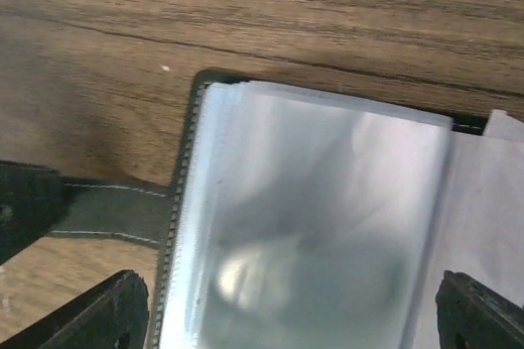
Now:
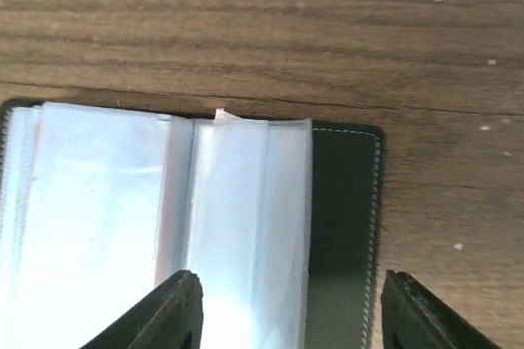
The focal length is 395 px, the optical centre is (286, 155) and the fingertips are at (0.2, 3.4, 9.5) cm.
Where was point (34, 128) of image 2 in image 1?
[232, 113]
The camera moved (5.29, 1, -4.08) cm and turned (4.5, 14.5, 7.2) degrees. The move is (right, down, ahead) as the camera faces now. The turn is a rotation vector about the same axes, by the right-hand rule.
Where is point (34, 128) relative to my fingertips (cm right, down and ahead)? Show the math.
Same point in image 1: (232, 113)
Lens distortion: small
Without the rotation = (232, 113) rotated by (-4.5, -14.5, -7.2) degrees = (122, 157)
Shift in x = 122 - 34 = 88 px
Pixels from centre = 122 - 286 = -164 px
Depth = (focal length * move right - pixels from centre * move ahead) / shift = (395 * 5.29 - (-164) * (-4.08)) / 88 = (2089.55 - 669.12) / 88 = 1420.43 / 88 = 16.1 cm
Right of the camera = (x - centre x) * depth / focal length = (34 - 286) * 16.1 / 395 = -10.3 cm
Down from the camera = (y - centre y) * depth / focal length = (128 - 155) * 16.1 / 395 = -1.1 cm
From the fingertips = (right, down, depth) - fingertips = (-10.3, -1.1, 16.1) - (0.2, 3.4, 9.5) = (-10.5, -4.5, 6.6) cm
Would the fingertips close on that exact spot? no
